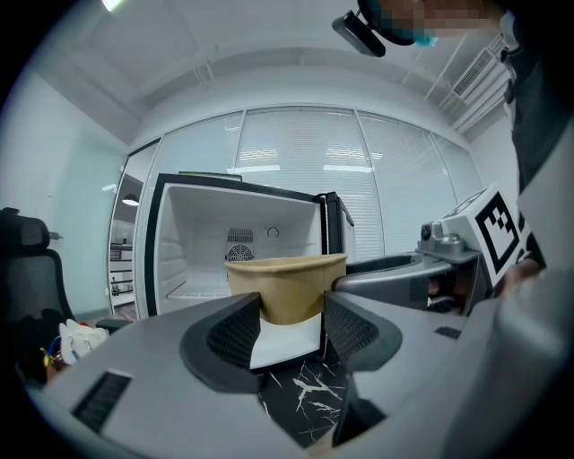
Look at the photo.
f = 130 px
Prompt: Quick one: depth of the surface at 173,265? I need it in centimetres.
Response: 26.3 centimetres

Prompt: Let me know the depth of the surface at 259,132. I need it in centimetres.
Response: 104.2 centimetres

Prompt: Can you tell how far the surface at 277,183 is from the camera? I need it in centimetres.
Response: 95.2 centimetres

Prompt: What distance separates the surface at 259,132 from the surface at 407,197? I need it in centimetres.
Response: 138.5 centimetres

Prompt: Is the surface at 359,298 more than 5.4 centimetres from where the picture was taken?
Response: yes

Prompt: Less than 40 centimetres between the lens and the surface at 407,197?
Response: no

